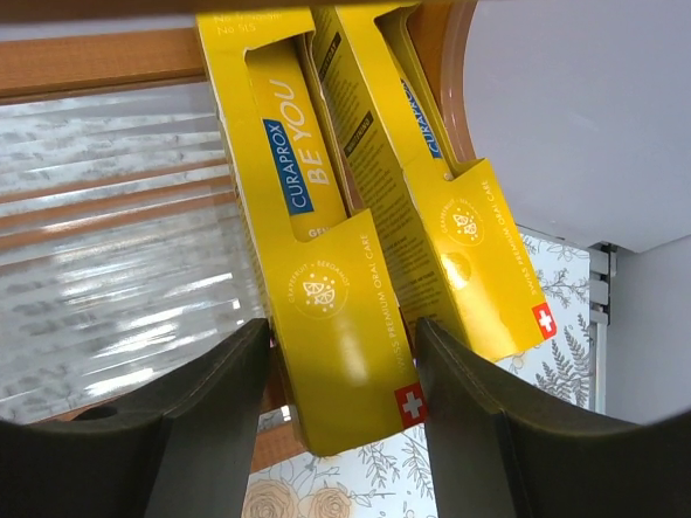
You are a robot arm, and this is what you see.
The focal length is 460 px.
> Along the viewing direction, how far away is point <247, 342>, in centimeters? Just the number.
11.9
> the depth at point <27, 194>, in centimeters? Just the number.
28.6
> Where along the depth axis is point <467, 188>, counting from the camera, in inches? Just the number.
5.8
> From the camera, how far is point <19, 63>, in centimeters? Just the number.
15.2
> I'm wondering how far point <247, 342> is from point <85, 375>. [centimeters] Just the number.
20.4
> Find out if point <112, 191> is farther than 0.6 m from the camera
No
